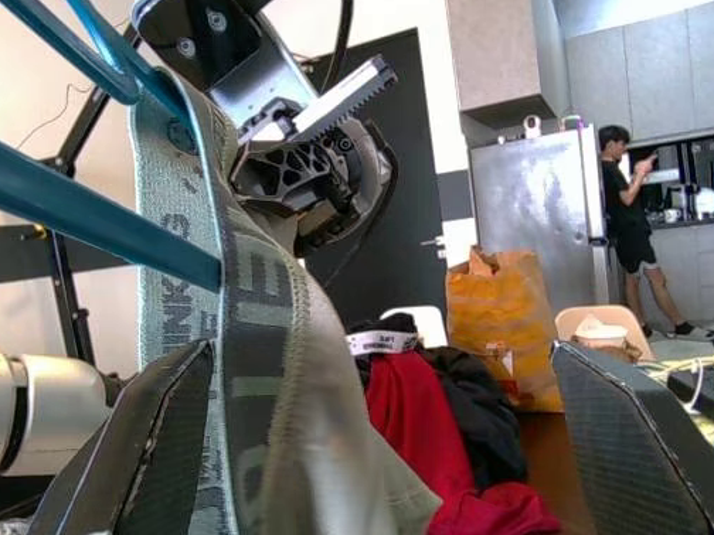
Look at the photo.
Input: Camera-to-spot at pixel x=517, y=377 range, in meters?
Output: 0.910 metres.
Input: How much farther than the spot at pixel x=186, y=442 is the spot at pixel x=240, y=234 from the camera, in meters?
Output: 0.051 metres.
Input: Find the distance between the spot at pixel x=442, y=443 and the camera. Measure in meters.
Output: 0.680 metres.
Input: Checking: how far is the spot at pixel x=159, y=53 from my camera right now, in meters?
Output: 0.239 metres.
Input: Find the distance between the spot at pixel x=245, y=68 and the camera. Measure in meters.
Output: 0.257 metres.
